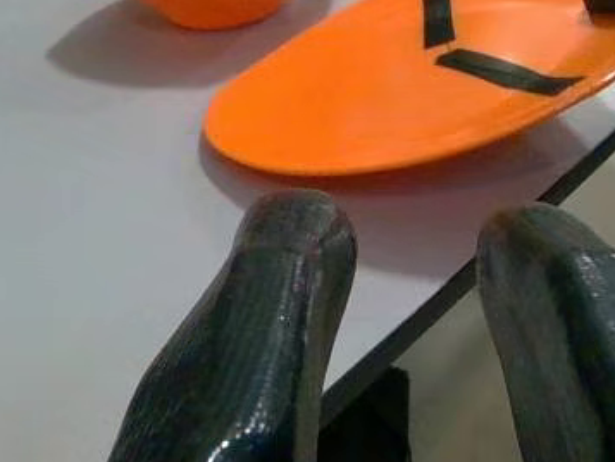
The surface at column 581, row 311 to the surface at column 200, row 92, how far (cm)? 35 centimeters
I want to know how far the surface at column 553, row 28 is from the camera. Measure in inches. 13 inches
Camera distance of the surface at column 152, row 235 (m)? 0.30 meters
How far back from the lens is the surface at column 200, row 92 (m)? 0.40 meters
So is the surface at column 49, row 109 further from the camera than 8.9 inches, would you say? yes
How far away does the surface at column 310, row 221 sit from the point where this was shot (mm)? 86 millimeters
